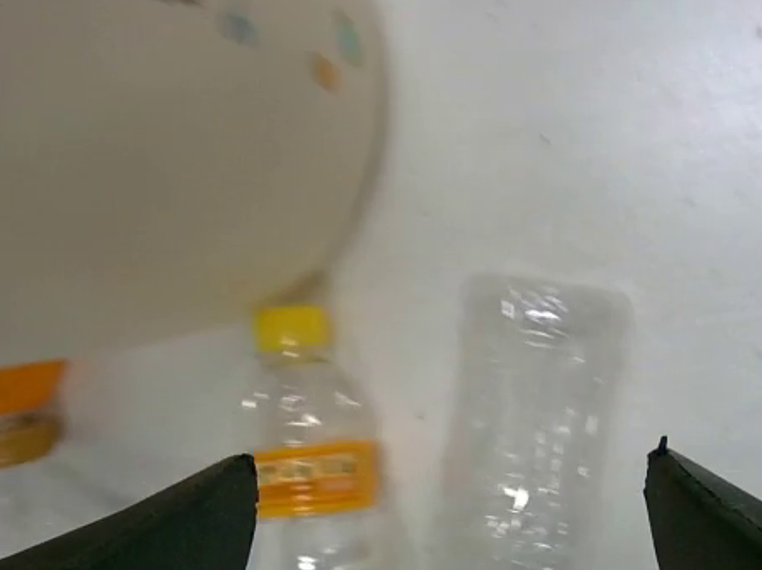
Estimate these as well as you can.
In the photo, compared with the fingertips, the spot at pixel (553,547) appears lower.
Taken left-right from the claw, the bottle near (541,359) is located 3.4 cm to the right.
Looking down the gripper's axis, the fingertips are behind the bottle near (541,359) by 10.8 cm.
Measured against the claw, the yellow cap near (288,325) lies left.
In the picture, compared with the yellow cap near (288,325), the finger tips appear lower.
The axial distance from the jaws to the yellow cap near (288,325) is 12.2 cm.
